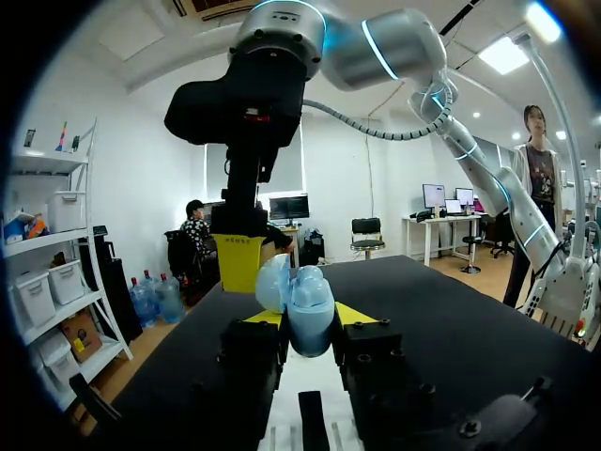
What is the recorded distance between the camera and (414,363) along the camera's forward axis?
19.4cm

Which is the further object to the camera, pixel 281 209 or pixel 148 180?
pixel 281 209

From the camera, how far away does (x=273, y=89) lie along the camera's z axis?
11.6cm

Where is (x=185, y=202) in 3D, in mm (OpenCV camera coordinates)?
(-1911, -413, 2584)

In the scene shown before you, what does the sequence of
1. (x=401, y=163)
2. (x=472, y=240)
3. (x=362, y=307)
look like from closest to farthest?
(x=362, y=307)
(x=472, y=240)
(x=401, y=163)

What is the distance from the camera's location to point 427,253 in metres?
2.208

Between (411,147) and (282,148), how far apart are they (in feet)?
6.694

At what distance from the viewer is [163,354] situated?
21.2cm

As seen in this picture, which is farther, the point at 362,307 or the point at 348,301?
the point at 348,301

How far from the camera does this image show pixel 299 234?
9.325ft

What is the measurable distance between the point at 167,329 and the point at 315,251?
78.62 inches

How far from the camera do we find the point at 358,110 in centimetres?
266.4

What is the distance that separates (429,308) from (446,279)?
176 mm

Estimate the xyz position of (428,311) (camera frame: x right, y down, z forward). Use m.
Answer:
(0.231, 0.160, 0.311)

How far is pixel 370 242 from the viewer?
197.0 centimetres

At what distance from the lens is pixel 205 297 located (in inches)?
17.97

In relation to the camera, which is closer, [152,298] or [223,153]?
[152,298]

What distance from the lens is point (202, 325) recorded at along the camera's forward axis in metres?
0.324

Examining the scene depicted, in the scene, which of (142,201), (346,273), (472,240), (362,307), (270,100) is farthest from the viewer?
(472,240)

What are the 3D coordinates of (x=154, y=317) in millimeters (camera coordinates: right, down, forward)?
(-1515, 853, 1336)

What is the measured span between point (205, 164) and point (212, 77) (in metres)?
1.537

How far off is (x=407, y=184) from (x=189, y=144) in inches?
139.48

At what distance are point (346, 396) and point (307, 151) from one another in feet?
9.669
